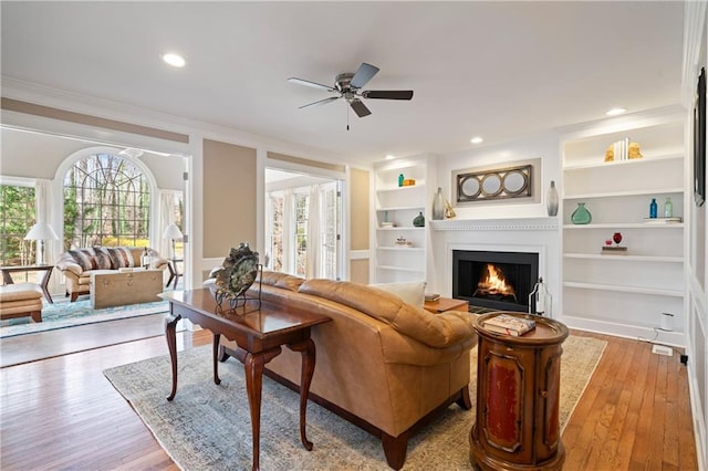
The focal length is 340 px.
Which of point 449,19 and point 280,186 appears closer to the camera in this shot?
point 449,19

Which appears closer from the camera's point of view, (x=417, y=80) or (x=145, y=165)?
(x=417, y=80)

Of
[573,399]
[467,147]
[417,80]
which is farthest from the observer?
[467,147]

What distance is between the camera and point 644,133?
157 inches

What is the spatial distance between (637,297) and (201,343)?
5003mm

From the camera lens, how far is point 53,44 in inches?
96.3

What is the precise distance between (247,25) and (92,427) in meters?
2.74

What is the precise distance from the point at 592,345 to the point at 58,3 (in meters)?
5.27

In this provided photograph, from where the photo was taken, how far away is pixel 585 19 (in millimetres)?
2141

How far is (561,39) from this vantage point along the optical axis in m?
2.36

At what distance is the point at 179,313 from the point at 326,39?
2.15 metres

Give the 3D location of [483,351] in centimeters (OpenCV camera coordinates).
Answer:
(66, 58, 172)

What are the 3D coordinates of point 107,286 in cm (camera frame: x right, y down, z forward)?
(-386, 81, 534)

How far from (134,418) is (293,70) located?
2796mm

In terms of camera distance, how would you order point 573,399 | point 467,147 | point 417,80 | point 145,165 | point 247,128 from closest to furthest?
point 573,399
point 417,80
point 247,128
point 467,147
point 145,165

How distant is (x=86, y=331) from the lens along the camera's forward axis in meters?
4.12

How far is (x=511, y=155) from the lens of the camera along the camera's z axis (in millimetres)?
4965

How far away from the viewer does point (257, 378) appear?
166 centimetres

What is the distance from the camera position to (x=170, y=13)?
208cm

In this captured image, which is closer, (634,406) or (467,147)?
(634,406)

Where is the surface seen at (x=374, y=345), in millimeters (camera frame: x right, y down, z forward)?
(101, 541, 1677)

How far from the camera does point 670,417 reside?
2279mm

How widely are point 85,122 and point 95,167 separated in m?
4.44
